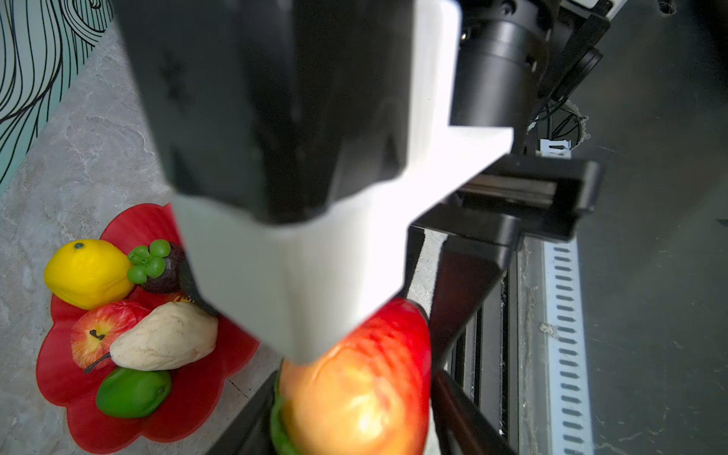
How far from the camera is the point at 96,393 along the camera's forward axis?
0.269 meters

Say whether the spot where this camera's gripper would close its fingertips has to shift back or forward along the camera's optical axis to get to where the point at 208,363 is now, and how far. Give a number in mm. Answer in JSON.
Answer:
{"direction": "forward", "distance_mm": 194}

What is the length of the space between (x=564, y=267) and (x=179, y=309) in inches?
17.53

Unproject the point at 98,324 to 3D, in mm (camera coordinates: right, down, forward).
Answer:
(-268, 87, 262)

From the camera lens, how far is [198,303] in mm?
283

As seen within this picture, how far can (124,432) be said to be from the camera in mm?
249

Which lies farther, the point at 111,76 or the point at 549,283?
the point at 111,76

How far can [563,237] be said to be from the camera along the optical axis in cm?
8.1

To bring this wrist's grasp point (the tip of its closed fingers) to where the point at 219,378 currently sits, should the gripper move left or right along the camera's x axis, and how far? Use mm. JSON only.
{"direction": "left", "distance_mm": 140}

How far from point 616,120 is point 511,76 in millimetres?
427

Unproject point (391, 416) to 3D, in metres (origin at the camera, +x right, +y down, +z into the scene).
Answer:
(0.009, 0.045, 0.067)

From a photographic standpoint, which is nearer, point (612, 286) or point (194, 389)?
point (194, 389)

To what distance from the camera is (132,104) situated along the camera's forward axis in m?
0.449

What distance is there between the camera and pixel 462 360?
11.32 inches

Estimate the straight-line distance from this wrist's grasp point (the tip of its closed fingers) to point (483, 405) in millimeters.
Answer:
255

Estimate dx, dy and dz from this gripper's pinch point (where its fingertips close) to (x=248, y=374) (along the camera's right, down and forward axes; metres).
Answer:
(-0.129, 0.102, 0.205)

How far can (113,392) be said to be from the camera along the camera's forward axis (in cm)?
24.7

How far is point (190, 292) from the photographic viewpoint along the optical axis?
0.281 metres

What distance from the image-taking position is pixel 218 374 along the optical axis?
0.868 feet

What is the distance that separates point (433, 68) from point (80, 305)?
39.9cm

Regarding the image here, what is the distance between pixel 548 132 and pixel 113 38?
0.806m

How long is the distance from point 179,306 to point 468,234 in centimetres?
30.9

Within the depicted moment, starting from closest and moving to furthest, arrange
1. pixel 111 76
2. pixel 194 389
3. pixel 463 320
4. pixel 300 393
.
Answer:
pixel 300 393 < pixel 463 320 < pixel 194 389 < pixel 111 76

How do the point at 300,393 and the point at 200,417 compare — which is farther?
the point at 200,417

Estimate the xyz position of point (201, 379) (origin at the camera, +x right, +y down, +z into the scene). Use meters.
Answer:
(-0.168, 0.146, 0.274)

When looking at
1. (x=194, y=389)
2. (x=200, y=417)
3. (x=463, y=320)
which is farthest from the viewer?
(x=194, y=389)

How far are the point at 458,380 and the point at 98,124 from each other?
0.667 m
